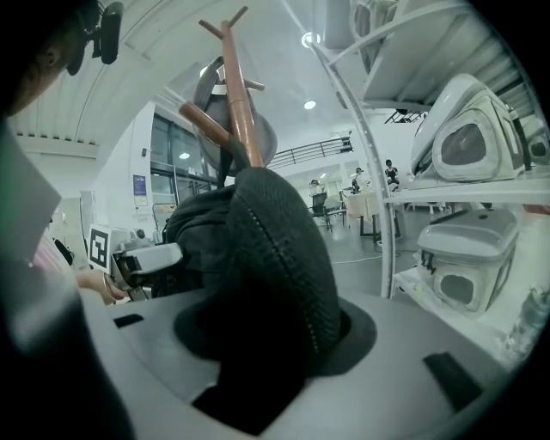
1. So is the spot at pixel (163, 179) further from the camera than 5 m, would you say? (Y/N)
N
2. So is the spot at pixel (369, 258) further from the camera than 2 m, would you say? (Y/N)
N
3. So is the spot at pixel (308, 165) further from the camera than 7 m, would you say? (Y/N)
N
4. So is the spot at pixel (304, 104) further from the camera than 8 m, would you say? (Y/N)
N
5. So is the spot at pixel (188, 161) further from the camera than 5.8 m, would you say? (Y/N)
N
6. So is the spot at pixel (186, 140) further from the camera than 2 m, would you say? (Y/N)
Y
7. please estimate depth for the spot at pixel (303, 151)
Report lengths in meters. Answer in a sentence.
The camera sees the spot at pixel (303, 151) at a depth of 5.31 m.
